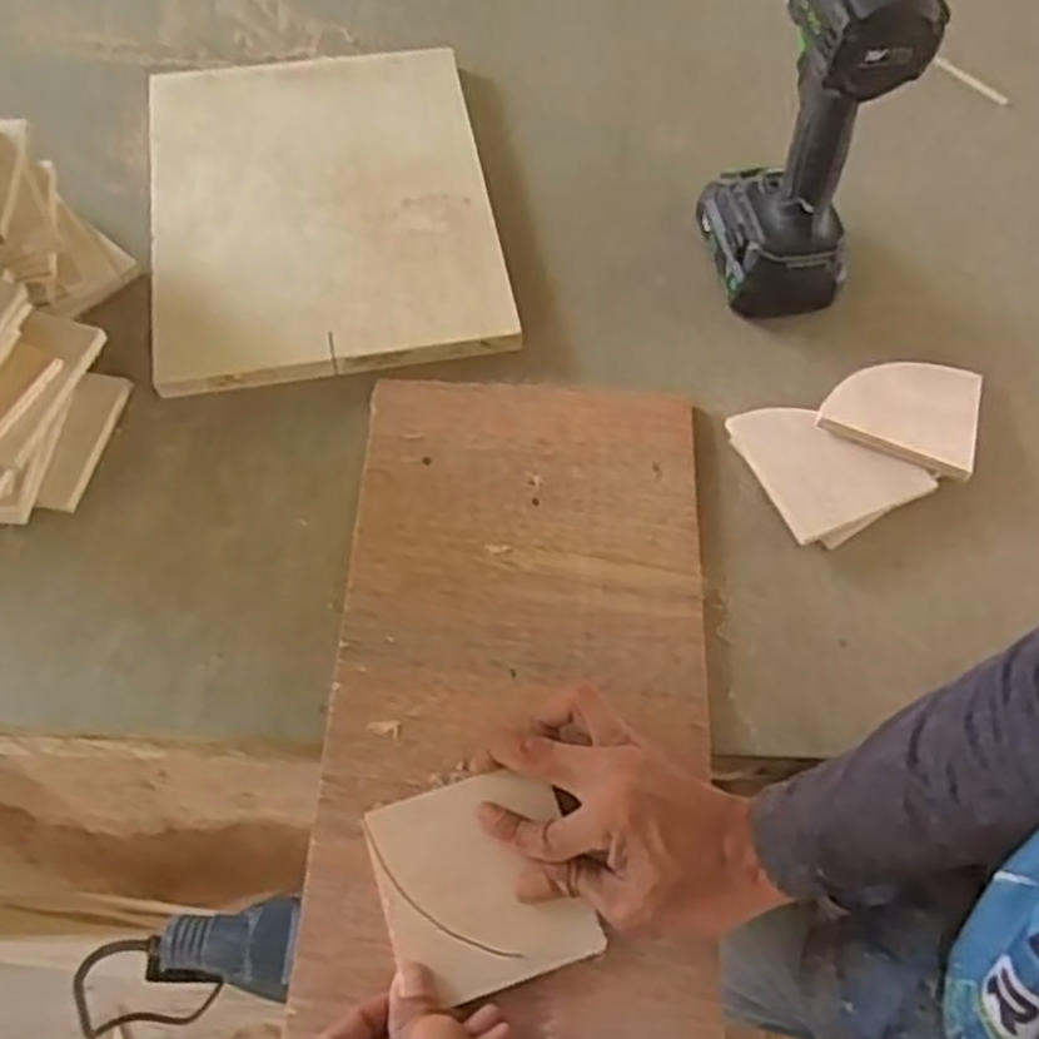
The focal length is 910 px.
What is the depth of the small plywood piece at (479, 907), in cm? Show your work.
Edge pixels: (442, 786), (514, 985)
Real span: about 10.7 cm
Span in pixels = sqrt((514 - 442)^2 + (985 - 786)^2) = 212 px
Depth = focal length * real span / span in pixels = 910 * 10.7 / 212 = 45.9 cm
